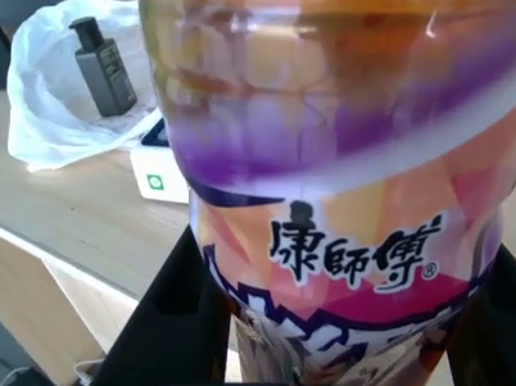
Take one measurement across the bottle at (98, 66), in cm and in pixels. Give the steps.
Actual size ~ 5.8 cm
Opposite edges: (82, 73), (121, 58)
Apparent size = sqrt((121 - 82)**2 + (73 - 58)**2) = 42 px
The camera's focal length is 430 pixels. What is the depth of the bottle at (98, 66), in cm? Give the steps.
Distance from the camera = focal length * actual size / apparent size = 430 * 5.8 / 42 = 59.4 cm
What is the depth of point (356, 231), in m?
0.07
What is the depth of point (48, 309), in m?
1.27
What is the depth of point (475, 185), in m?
0.07
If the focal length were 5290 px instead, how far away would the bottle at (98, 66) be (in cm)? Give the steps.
Distance from the camera = focal length * actual size / apparent size = 5290 * 5.8 / 42 = 730.5 cm
